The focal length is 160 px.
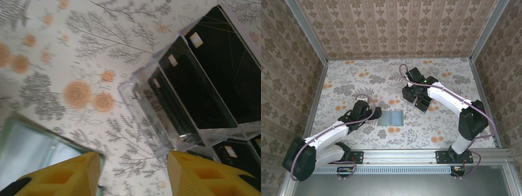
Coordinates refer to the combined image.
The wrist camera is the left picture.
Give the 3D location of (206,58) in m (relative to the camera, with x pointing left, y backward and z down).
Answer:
(-0.060, -0.128, -0.032)

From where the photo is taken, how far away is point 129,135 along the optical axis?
22.4 centimetres

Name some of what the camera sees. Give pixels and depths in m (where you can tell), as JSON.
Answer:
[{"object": "black credit cards", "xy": [204, 91], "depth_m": 0.134}, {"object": "card holder", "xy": [188, 91], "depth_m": 0.148}, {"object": "clear plastic tray", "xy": [142, 94]}]

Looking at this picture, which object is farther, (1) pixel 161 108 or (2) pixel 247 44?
(1) pixel 161 108

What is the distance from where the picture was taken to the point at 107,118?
228mm

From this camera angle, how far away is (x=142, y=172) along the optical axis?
0.720ft

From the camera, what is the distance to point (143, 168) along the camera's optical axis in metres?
0.22

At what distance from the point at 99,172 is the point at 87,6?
24.1 cm

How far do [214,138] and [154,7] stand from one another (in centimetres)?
19.3

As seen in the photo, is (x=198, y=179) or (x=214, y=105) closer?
(x=198, y=179)

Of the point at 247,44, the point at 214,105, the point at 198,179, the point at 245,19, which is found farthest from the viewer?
the point at 245,19

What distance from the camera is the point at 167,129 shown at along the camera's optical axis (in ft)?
0.72

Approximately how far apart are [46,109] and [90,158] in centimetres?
19.1

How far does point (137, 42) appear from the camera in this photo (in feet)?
0.75

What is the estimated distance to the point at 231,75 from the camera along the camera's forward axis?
11.9 cm

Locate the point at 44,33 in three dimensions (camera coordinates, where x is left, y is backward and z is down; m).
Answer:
(0.135, -0.245, -0.100)

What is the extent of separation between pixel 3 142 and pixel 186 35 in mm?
293

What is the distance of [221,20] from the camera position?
108 mm
